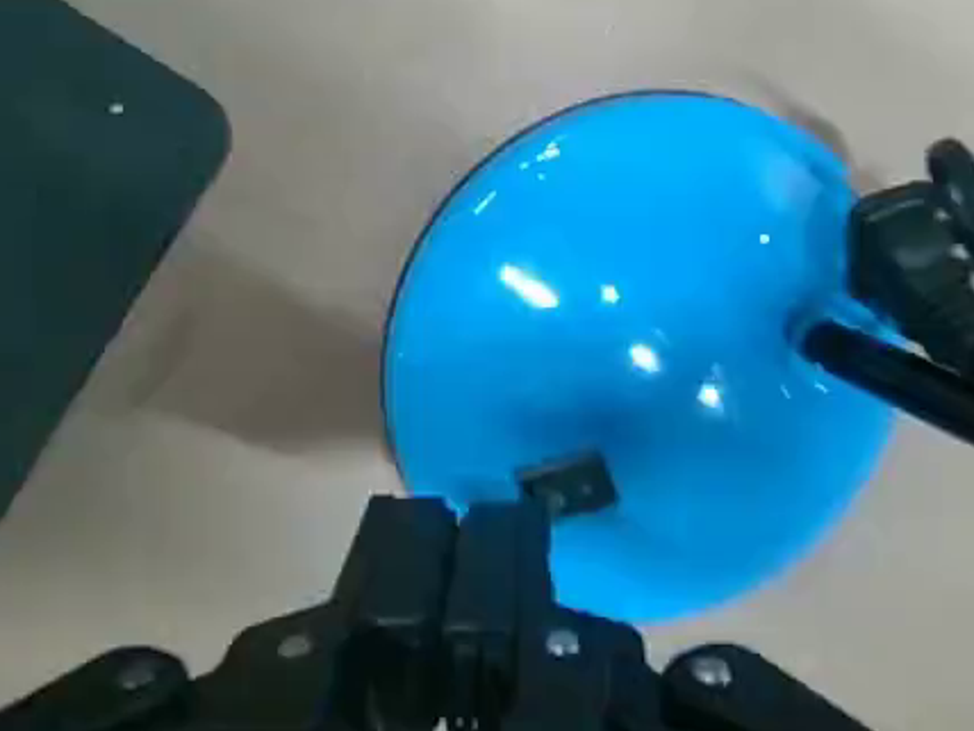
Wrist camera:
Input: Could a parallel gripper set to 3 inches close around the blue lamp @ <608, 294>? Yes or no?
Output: no
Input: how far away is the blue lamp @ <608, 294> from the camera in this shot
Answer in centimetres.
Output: 21.5 centimetres
